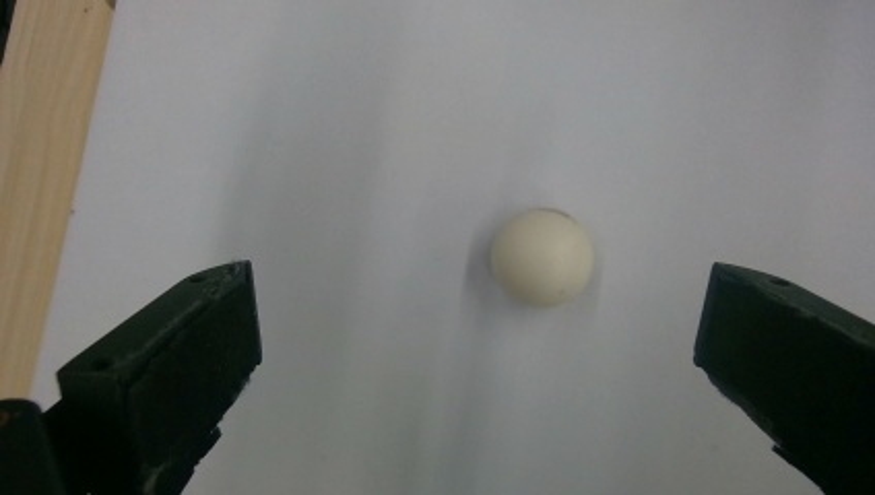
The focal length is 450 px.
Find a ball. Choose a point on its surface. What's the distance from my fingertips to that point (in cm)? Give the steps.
Where the fingertips would meet: at (478, 273), depth ≈ 11.2 cm
Ball: at (541, 256), depth ≈ 16.0 cm
Forward = object depth − fingertip depth = 16.0 − 11.2 = 4.8 cm
Right of the fingertips ≈ 2.7 cm
Down from the fingertips ≈ -0.3 cm
Total distance = √(forward² + right² + down²) = √(4.8² + 2.7² + (-0.3)²) = 5.5 cm
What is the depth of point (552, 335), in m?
0.19
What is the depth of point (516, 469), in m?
0.19
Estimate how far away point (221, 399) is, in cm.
7.2
